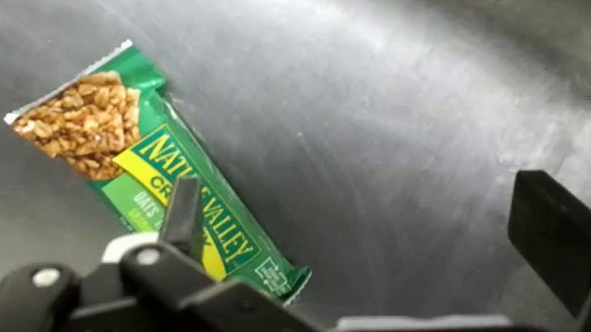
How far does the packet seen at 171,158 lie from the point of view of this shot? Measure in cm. Roughly 22.0 centimetres.
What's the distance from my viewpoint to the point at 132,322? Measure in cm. Approximately 10.6 centimetres.
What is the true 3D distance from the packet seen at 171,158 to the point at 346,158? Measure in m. 0.077 metres or so.
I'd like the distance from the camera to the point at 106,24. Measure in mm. 222 millimetres from the camera.
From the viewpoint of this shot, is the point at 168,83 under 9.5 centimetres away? No.
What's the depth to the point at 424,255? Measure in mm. It's 269 millimetres away.
